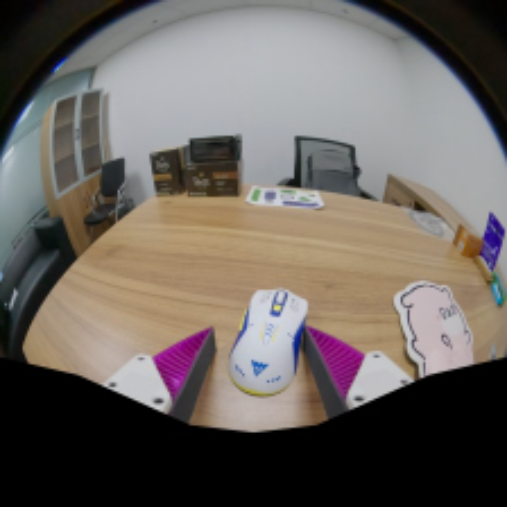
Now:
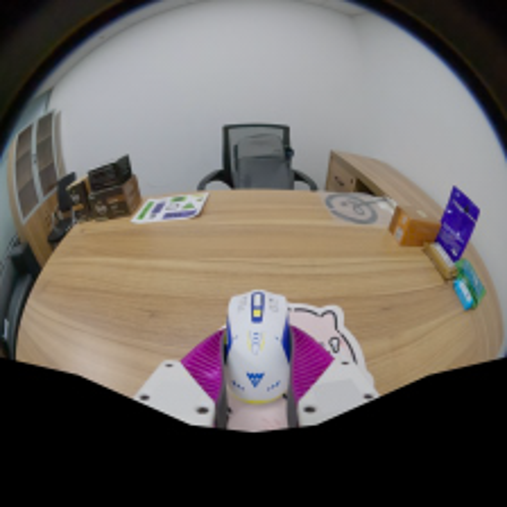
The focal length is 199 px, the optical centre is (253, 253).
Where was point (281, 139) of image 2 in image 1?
[350, 157]
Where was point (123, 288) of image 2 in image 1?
[273, 260]
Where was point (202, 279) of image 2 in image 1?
[358, 258]
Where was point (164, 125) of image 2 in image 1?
[229, 127]
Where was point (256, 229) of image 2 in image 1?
[376, 227]
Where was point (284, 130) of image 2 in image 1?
[350, 149]
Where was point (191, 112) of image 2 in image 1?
[258, 118]
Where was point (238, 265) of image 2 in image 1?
[380, 252]
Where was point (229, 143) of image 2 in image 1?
[301, 154]
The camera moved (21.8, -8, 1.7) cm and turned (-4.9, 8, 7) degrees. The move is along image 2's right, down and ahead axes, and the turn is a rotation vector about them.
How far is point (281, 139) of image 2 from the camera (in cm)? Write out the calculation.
Same point in image 1: (350, 157)
Lens distortion: too large to triangulate
Depth by eye ≈ 106.5 cm
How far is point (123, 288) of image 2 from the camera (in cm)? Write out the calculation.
Same point in image 1: (273, 260)
Lens distortion: too large to triangulate
Depth by eye ≈ 29.2 cm
